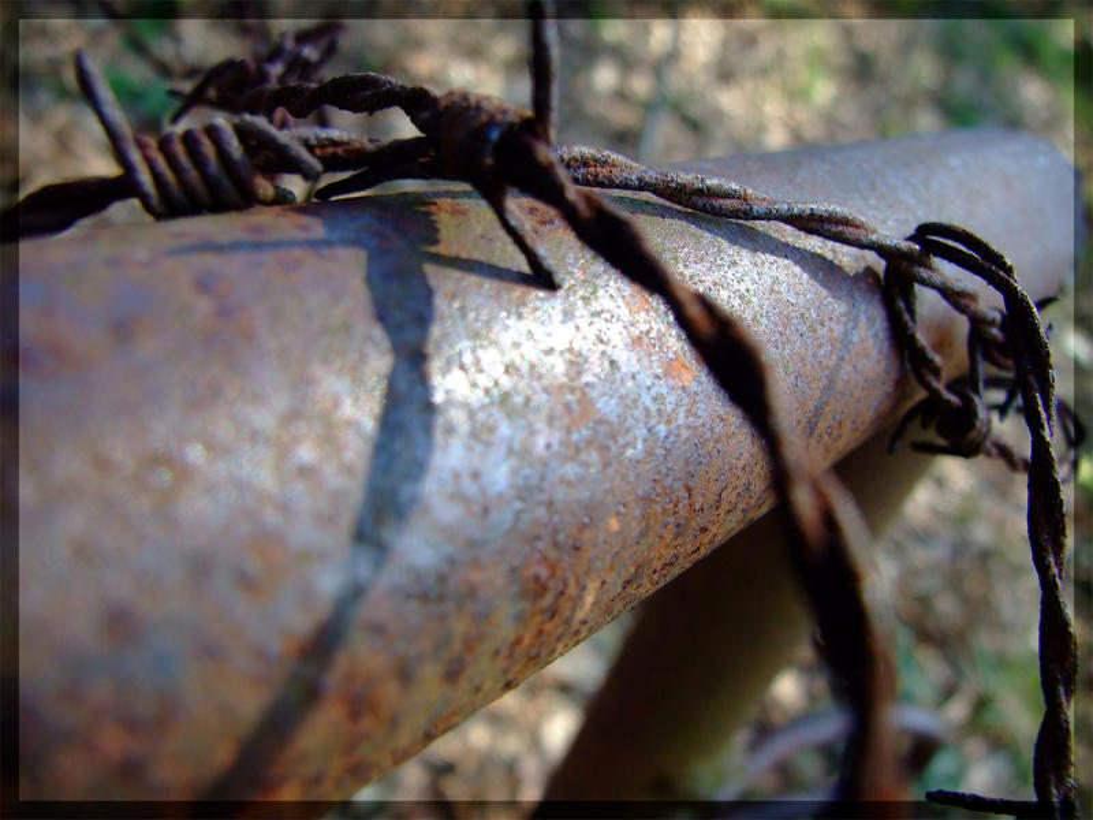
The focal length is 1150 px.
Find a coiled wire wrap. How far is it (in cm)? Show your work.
Location: (194, 159)
Opposite edges: (88, 101), (314, 178)
Size in the image = sqrt((314 - 88)**2 + (178 - 101)**2) = 239 px
True size ~ 3.1 cm
Depth = focal length * true size / size in the image = 1150 * 3.1 / 239 = 14.9 cm
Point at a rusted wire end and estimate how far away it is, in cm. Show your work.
Location: (263, 70)
Opposite edges: (171, 115), (344, 29)
Size in the image = sqrt((344 - 171)**2 + (115 - 29)**2) = 193 px
True size ~ 3.3 cm
Depth = focal length * true size / size in the image = 1150 * 3.3 / 193 = 19.7 cm
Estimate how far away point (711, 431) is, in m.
0.154
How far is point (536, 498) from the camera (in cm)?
13.5
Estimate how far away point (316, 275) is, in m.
0.133
